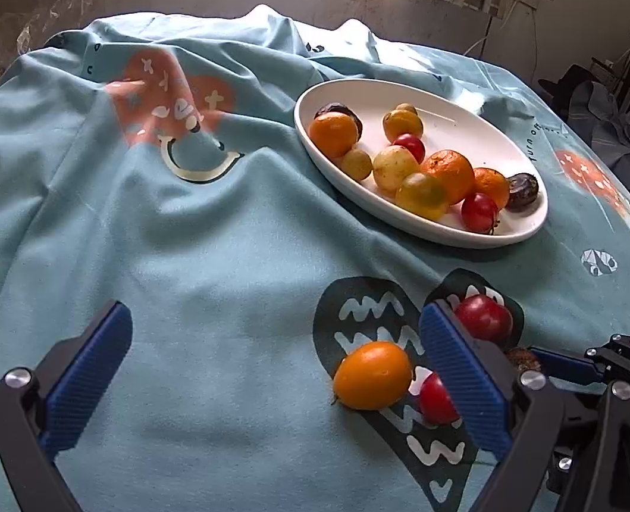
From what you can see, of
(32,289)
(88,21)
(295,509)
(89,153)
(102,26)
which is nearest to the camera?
(295,509)

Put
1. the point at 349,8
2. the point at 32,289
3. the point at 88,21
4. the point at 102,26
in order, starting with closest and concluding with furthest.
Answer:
1. the point at 32,289
2. the point at 102,26
3. the point at 88,21
4. the point at 349,8

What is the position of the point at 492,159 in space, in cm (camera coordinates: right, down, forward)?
(20.3, -10.0, 36.6)

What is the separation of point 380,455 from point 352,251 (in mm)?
123

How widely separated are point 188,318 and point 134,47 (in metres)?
0.275

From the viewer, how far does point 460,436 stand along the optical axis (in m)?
0.177

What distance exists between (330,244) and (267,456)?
0.443ft

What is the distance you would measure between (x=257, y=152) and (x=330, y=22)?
36.34 inches

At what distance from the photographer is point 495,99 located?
17.10 inches

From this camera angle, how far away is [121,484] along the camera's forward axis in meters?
0.124

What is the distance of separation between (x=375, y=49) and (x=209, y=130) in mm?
386

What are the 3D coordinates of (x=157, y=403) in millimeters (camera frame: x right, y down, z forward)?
(-72, 74, 154)

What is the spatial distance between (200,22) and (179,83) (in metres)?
0.336

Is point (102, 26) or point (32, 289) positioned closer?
point (32, 289)

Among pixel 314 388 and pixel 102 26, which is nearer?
pixel 314 388

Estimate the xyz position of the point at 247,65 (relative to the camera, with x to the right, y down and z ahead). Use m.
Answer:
(-0.069, -0.198, 0.340)

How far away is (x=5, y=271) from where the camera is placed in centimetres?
16.1

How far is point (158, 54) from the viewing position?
0.280 metres

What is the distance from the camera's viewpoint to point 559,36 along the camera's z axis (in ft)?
3.305

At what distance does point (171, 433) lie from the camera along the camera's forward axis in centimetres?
14.8

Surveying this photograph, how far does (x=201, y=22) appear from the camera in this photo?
0.502 meters

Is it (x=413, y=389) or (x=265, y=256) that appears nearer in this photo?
(x=413, y=389)

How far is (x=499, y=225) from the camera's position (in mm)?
290
